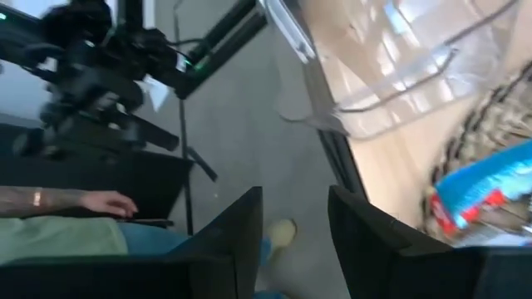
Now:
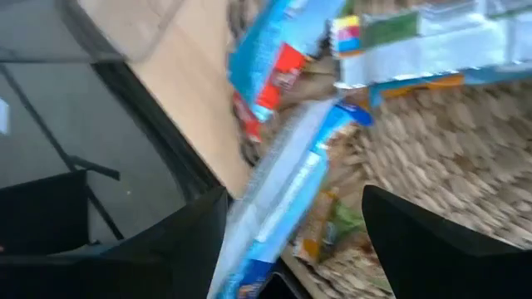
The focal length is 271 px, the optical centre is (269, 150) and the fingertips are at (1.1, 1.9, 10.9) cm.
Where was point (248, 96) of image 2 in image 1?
[453, 207]
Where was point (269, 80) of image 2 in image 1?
[476, 206]
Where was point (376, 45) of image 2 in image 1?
out of view
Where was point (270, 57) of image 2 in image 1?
[485, 193]
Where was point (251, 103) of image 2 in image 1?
[455, 212]
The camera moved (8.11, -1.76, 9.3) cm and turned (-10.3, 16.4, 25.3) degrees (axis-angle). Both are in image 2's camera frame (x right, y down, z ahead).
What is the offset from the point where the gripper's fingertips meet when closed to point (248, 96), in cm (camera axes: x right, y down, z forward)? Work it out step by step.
Same point in image 1: (453, 207)
Lens distortion: small
Corrected for the turn = (453, 207) rotated by (10.3, -16.4, -25.3) degrees = (354, 97)
Shift in x = 354 − 248 = 106 px
Pixels from centre = 354 − 269 = 85 px
Depth = (focal length × move right − pixels from centre × move ahead) ÷ shift = (271 × 8.11 − 85 × 9.3) ÷ 106 = (2197.81 − 790.5) ÷ 106 = 1407.31 ÷ 106 = 13.3 cm
Right of the camera = (x − centre x) × depth ÷ focal length = (248 − 269) × 13.3 ÷ 271 = -1.0 cm
Down from the camera = (y − centre y) × depth ÷ focal length = (96 − 150) × 13.3 ÷ 271 = -2.7 cm
From the fingertips = (right, down, depth) − fingertips = (-1.0, -2.7, 13.3) − (1.1, 1.9, 10.9) = (-2.1, -4.6, 2.4) cm
Between the fingers? no
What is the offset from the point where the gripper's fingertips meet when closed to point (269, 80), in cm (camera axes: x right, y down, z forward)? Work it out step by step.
Same point in image 1: (476, 206)
Lens distortion: small
Corrected for the turn = (476, 206) rotated by (10.3, -16.4, -25.3) degrees = (369, 89)
Shift in x = 369 − 269 = 100 px
Pixels from centre = 369 − 269 = 100 px
Depth = (focal length × move right − pixels from centre × move ahead) ÷ shift = (271 × 8.11 − 100 × 9.3) ÷ 100 = (2197.81 − 930) ÷ 100 = 1267.81 ÷ 100 = 12.7 cm
Right of the camera = (x − centre x) × depth ÷ focal length = (269 − 269) × 12.7 ÷ 271 = 0.0 cm
Down from the camera = (y − centre y) × depth ÷ focal length = (80 − 150) × 12.7 ÷ 271 = -3.3 cm
From the fingertips = (right, down, depth) − fingertips = (0.0, -3.3, 12.7) − (1.1, 1.9, 10.9) = (-1.1, -5.2, 1.8) cm
Between the fingers? no
